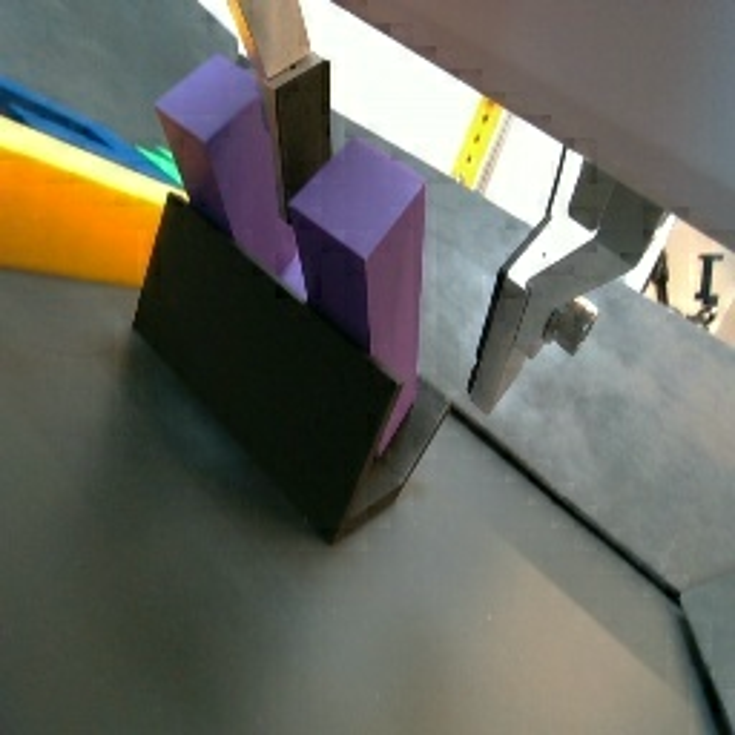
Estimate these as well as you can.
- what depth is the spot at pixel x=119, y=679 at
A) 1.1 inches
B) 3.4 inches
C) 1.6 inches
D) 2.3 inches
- B)
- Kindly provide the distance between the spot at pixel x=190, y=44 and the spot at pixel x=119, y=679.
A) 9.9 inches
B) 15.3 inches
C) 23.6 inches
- C)
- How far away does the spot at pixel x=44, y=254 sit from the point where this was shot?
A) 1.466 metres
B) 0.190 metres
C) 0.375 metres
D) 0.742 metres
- B)
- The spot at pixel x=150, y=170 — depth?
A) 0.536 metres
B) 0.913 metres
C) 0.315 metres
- C)
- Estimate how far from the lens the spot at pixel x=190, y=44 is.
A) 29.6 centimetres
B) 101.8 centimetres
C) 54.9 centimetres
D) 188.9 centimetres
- C)
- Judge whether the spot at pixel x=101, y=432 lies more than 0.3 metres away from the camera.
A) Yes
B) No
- B)
